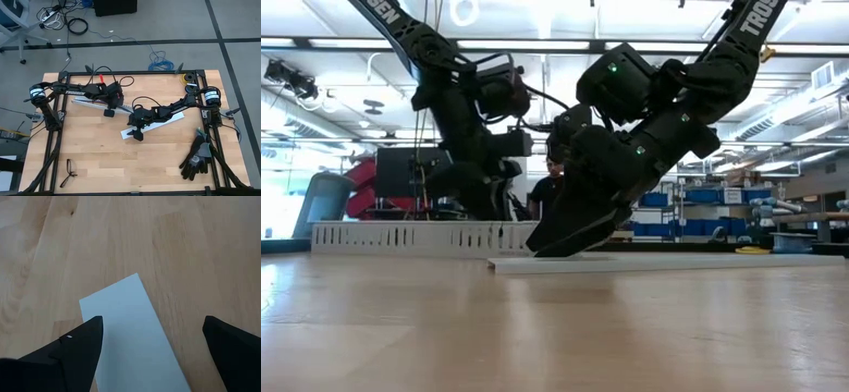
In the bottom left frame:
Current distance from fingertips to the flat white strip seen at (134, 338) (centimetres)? approx. 1.7 centimetres
